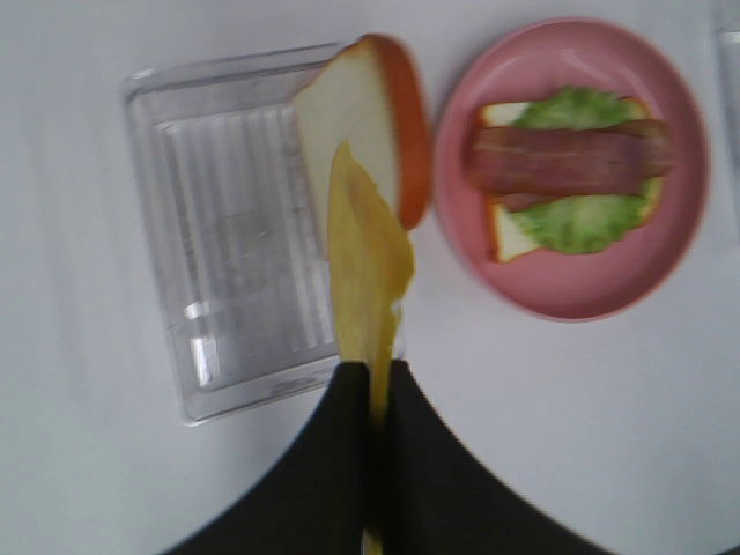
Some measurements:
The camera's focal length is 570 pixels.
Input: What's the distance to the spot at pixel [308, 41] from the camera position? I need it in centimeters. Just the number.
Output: 38
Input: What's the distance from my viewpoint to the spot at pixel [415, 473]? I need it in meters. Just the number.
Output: 0.08
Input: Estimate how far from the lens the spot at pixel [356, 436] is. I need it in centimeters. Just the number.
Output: 9
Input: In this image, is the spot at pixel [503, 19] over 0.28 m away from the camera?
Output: yes
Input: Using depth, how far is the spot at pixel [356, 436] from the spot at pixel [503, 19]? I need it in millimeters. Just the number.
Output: 393
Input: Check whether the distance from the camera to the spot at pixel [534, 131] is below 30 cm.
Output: no
